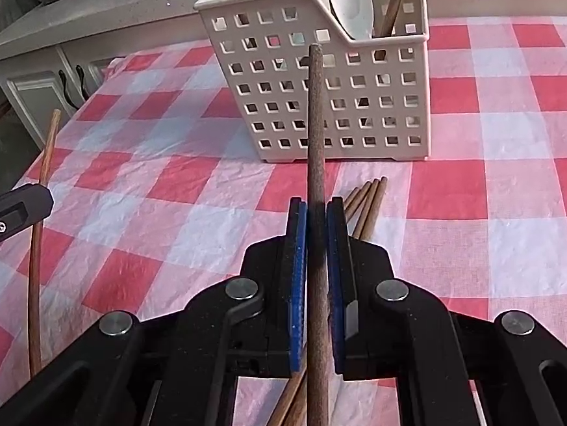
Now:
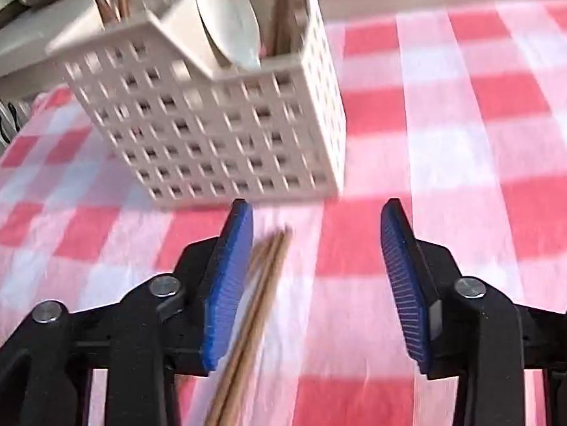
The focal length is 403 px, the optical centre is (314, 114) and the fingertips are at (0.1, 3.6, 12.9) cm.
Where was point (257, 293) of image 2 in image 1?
[359, 226]
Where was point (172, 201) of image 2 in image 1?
[277, 153]
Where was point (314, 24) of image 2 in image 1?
[424, 13]
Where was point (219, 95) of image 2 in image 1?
[351, 59]
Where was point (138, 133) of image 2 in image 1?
[266, 88]
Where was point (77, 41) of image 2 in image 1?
[227, 0]
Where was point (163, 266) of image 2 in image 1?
[265, 209]
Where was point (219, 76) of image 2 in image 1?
[355, 43]
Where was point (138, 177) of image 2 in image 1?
[251, 129]
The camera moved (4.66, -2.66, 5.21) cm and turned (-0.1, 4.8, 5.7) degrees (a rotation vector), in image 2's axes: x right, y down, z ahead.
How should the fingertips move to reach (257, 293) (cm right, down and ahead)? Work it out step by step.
In image 1: (359, 226)
Lens distortion: too large to triangulate
Depth ~ 20.6 cm
Right of the camera ~ -3.2 cm
Down from the camera ~ 9.9 cm
Offset = (right, down, depth) - fingertips = (-3.2, 9.9, 20.6) - (0.1, 3.6, 12.9) = (-3.3, 6.3, 7.7) cm
Is that point where the fingertips would close? no
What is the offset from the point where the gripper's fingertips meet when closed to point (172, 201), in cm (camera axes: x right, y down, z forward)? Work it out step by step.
In image 1: (277, 153)
Lens distortion: too large to triangulate
Depth ~ 26.7 cm
Right of the camera ~ -10.0 cm
Down from the camera ~ 6.1 cm
Offset = (right, down, depth) - fingertips = (-10.0, 6.1, 26.7) - (0.1, 3.6, 12.9) = (-10.1, 2.5, 13.8) cm
Is that point where the fingertips would close? no
